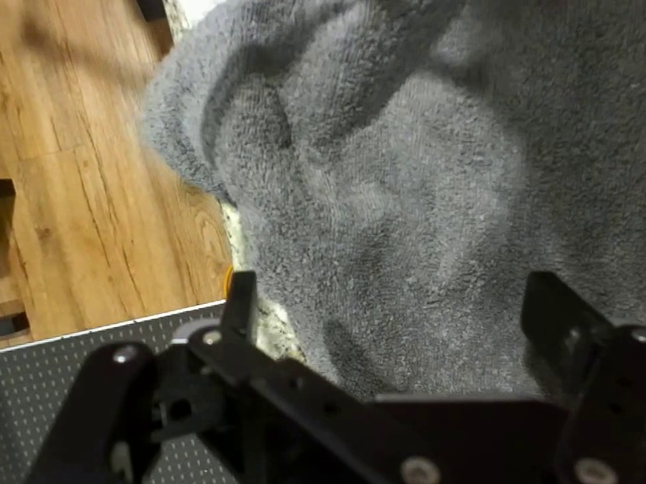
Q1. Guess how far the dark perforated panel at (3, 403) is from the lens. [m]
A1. 1.18

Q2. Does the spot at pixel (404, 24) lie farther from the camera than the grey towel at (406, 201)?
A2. no

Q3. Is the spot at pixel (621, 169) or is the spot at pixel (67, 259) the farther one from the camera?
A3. spot at pixel (67, 259)

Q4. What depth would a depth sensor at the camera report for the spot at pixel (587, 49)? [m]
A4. 0.22

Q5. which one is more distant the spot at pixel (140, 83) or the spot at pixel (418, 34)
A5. spot at pixel (140, 83)

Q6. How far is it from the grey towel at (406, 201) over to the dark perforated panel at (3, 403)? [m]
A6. 1.31

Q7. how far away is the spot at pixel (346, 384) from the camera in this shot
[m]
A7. 0.26

